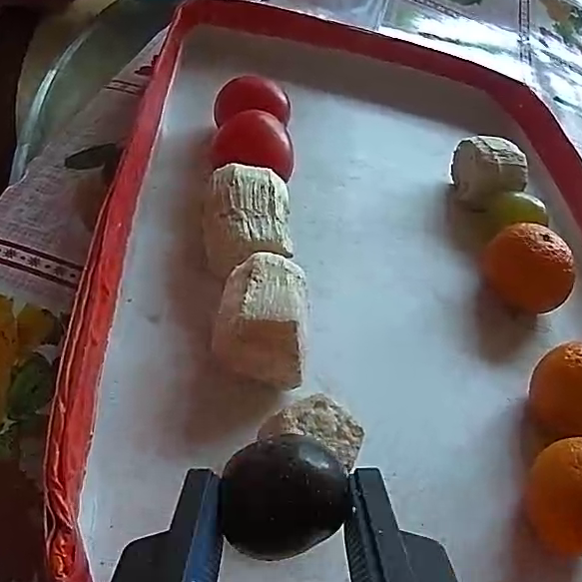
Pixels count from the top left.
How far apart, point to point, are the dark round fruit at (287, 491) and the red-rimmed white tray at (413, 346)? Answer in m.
0.106
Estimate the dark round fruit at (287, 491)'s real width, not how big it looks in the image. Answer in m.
0.024
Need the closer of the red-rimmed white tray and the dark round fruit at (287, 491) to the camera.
dark round fruit
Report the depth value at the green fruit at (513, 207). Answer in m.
0.243
